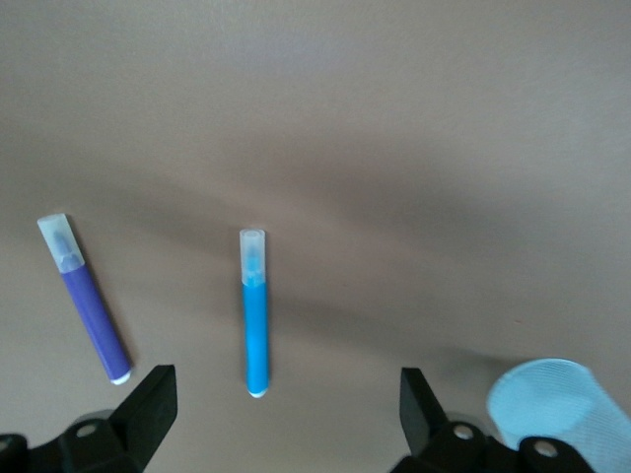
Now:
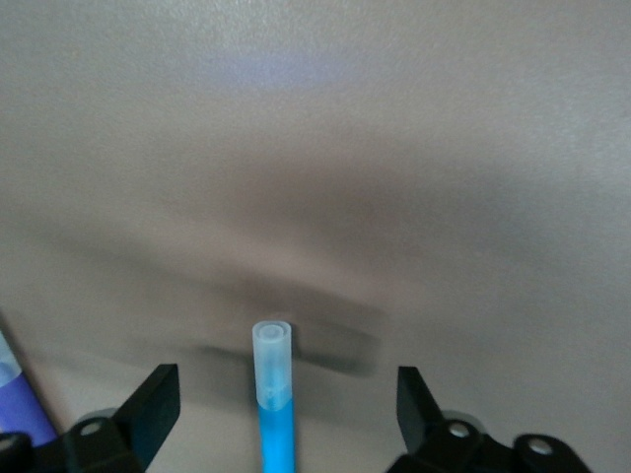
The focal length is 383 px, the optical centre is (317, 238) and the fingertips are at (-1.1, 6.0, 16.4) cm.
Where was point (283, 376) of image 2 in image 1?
[259, 265]
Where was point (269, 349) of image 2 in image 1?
[250, 245]
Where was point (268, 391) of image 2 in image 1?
[249, 273]
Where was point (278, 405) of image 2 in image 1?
[255, 283]
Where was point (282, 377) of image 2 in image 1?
[258, 265]
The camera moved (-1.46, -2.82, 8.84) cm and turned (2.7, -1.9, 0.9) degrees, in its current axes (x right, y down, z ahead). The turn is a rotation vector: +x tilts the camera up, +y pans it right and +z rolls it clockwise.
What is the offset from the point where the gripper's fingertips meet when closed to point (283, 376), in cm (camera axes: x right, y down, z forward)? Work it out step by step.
Same point in image 1: (259, 265)
Lens distortion: small
Corrected for the turn = (259, 265) rotated by (-2.7, 1.9, -0.9) degrees = (272, 284)
Disparity in y = 284 − 376 = -92 px
Pixels from centre = 284 − 238 = 46 px
Depth = (focal length × move down − pixels from centre × move ahead) ÷ disparity = (383 × (-2.82) − 46 × 8.84) ÷ (-92) = (-1080.06 − 406.64) ÷ (-92) = -1486.7 ÷ (-92) = 16.2 cm
Right of the camera = (x − centre x) × depth ÷ focal length = (283 − 317) × 16.2 ÷ 383 = -1.4 cm
Down from the camera = (y − centre y) × depth ÷ focal length = (376 − 238) × 16.2 ÷ 383 = 5.8 cm
Offset = (right, down, depth) − fingertips = (-1.4, 5.8, 16.2) − (-1.1, 6.0, 16.4) = (-0.3, -0.2, -0.2) cm
Between the fingers? yes
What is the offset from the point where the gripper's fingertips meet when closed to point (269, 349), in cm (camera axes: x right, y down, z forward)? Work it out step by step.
Same point in image 1: (250, 245)
Lens distortion: small
Corrected for the turn = (250, 245) rotated by (-2.7, 1.9, -0.9) degrees = (263, 264)
Disparity in y = 264 − 349 = -85 px
Pixels from centre = 264 − 238 = 26 px
Depth = (focal length × move down − pixels from centre × move ahead) ÷ disparity = (383 × (-2.82) − 26 × 8.84) ÷ (-85) = (-1080.06 − 229.84) ÷ (-85) = -1309.9 ÷ (-85) = 15.4 cm
Right of the camera = (x − centre x) × depth ÷ focal length = (269 − 317) × 15.4 ÷ 383 = -1.9 cm
Down from the camera = (y − centre y) × depth ÷ focal length = (349 − 238) × 15.4 ÷ 383 = 4.5 cm
Offset = (right, down, depth) − fingertips = (-1.9, 4.5, 15.4) − (-1.1, 6.0, 16.4) = (-0.8, -1.5, -1.0) cm
Between the fingers? maybe
